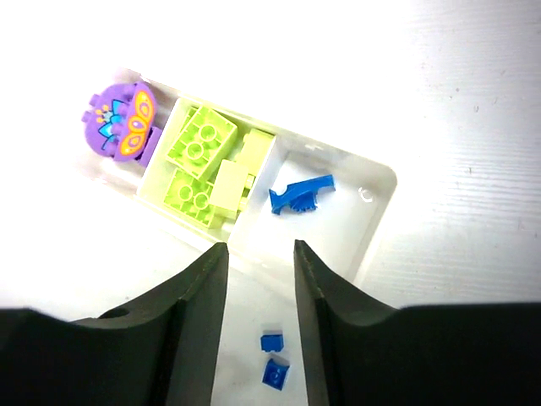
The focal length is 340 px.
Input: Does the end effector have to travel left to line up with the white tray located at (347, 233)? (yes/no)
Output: no
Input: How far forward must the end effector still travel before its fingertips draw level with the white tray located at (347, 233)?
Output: 60 mm
